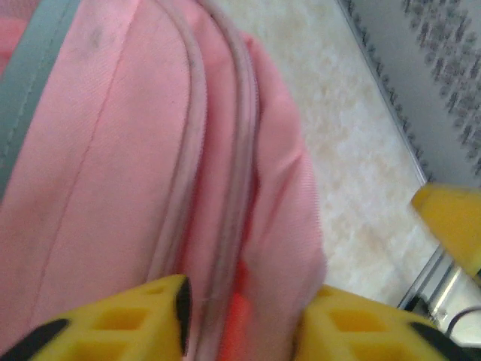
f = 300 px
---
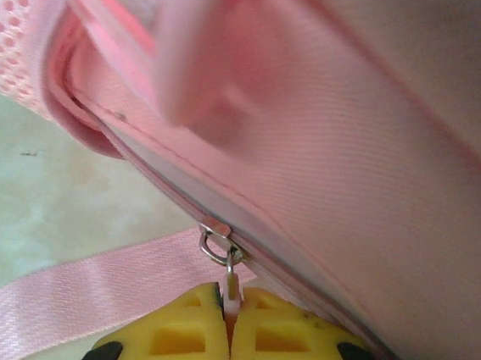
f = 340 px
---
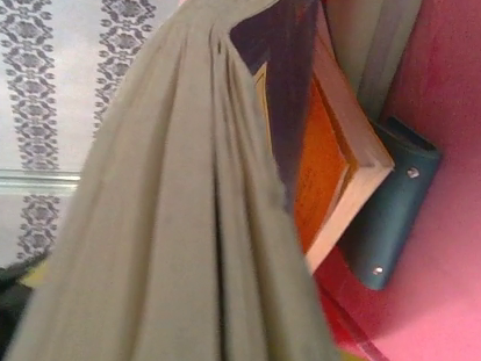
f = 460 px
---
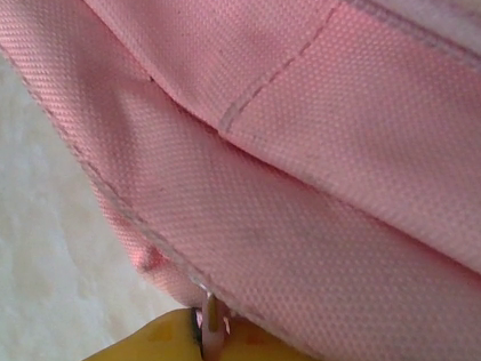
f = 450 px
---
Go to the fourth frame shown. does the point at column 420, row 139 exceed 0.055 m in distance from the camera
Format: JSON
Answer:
{"result": true}
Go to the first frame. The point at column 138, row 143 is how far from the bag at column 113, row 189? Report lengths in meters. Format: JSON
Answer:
{"result_m": 0.022}
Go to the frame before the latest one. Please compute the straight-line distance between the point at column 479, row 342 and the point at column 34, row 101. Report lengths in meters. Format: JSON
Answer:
{"result_m": 0.689}
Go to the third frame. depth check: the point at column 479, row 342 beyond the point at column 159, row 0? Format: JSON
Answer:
{"result": false}
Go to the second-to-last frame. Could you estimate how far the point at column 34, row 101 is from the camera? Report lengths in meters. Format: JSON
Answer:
{"result_m": 0.726}
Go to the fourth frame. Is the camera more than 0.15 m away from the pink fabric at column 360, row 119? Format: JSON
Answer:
{"result": false}
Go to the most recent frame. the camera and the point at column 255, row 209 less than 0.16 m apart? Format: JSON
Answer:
{"result": true}
